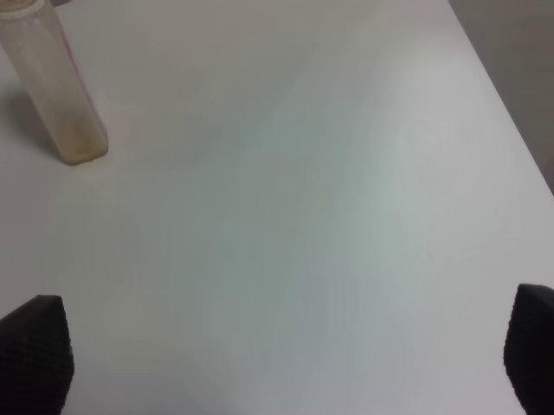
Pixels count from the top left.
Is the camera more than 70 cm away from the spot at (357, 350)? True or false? false
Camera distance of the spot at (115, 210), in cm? 42.4 cm
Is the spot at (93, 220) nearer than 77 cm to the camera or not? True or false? true
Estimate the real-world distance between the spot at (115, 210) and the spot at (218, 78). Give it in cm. 18.2 cm
